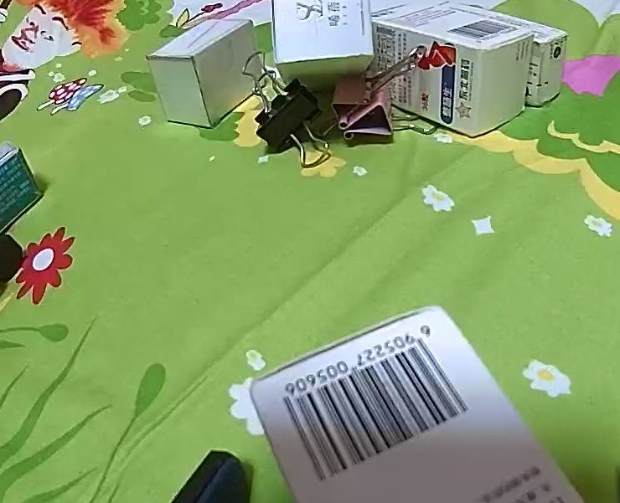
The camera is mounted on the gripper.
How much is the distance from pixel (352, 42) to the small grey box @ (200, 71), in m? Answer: around 0.086 meters
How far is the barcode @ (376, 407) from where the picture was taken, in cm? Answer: around 8.0 centimeters
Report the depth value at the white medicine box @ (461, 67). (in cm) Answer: around 18.5 centimeters
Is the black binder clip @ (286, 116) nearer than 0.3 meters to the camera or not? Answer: yep
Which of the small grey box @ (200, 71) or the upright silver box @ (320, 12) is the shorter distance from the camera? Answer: the upright silver box
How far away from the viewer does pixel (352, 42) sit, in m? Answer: around 0.172 meters
